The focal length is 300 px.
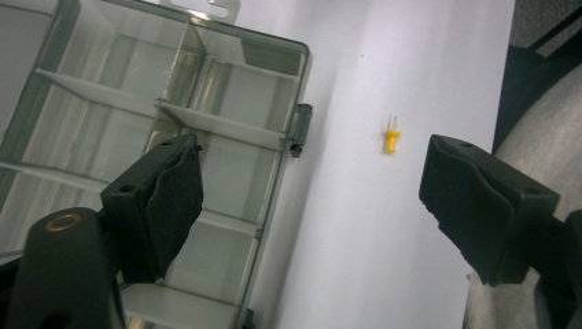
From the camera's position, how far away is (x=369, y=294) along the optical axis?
176 millimetres

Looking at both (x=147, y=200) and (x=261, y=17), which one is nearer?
(x=147, y=200)

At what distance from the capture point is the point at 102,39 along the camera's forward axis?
0.622 ft

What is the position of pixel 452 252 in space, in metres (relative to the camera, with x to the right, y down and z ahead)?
(0.099, 0.055, 0.181)

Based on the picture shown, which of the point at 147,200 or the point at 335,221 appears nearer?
the point at 147,200

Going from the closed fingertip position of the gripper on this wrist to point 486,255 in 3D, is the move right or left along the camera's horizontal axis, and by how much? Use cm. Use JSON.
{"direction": "right", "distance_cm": 3.6}

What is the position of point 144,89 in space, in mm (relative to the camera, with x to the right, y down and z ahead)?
(-91, -47, 186)

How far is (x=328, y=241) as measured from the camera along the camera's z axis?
0.588 feet

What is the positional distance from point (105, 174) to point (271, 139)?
106mm

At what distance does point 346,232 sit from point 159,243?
13.0 centimetres

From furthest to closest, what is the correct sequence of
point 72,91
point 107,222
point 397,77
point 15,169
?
point 397,77
point 72,91
point 15,169
point 107,222

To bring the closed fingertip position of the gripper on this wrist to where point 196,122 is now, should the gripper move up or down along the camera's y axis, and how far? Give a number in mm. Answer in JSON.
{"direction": "up", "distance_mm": 29}

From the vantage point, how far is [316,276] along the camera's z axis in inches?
6.95

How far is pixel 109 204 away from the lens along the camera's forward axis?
0.209 feet

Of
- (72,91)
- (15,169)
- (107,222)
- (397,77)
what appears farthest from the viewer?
(397,77)

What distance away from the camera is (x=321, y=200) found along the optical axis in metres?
0.18

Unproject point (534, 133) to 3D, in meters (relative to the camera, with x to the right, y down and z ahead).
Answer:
(0.185, -0.023, 0.223)

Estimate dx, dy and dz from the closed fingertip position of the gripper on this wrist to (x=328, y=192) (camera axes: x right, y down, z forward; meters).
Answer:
(0.013, 0.011, 0.070)

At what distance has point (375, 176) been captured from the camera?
18.5 cm

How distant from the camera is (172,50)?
0.19m

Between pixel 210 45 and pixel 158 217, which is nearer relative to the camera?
pixel 158 217

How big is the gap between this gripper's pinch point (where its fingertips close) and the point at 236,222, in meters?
0.07

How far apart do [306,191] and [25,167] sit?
14.5 cm

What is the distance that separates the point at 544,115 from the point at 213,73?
0.809 ft

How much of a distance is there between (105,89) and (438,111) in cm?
19.3

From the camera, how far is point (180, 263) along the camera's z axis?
0.17 metres

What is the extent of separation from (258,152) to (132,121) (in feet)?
0.27
